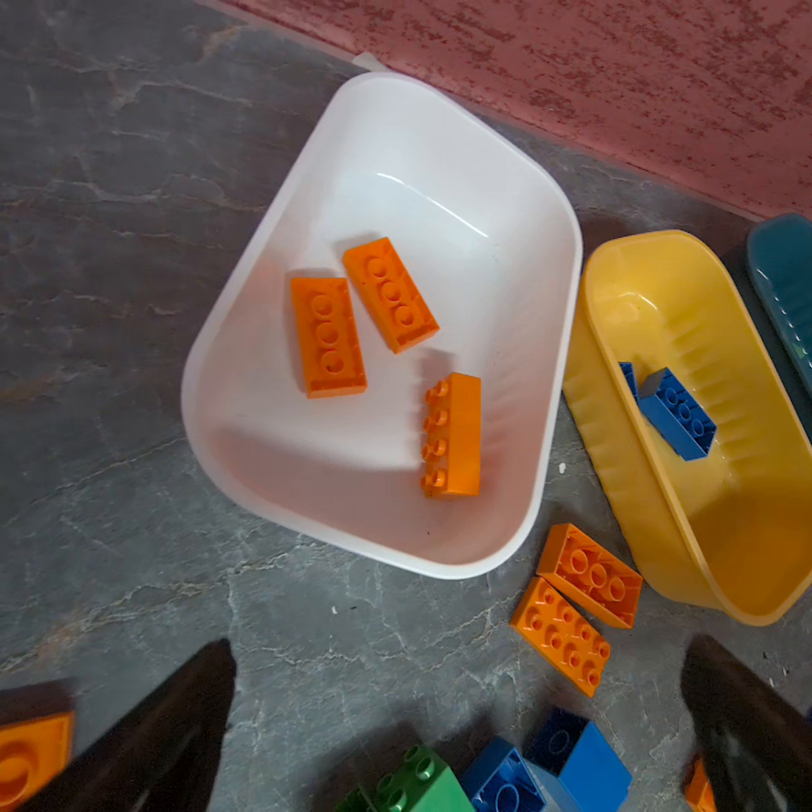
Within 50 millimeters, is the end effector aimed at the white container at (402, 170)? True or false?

False

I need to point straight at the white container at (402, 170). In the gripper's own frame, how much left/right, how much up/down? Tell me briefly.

Shift 33 millimeters left and 80 millimeters up.

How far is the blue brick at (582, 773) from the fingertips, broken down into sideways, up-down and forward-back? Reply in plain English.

65 millimeters right, 174 millimeters down and 67 millimeters forward in the hand's frame.

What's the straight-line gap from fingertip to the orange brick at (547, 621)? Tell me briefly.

approx 198 millimeters

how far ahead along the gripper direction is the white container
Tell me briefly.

Around 278 millimeters to go.

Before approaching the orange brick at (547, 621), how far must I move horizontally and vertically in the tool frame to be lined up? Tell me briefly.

You'd move 55 millimeters right and 142 millimeters down.

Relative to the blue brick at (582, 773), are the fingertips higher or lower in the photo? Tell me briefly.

The fingertips are higher in the photo.

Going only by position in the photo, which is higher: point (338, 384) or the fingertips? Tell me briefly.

In the photo, point (338, 384) appears higher than the fingertips.

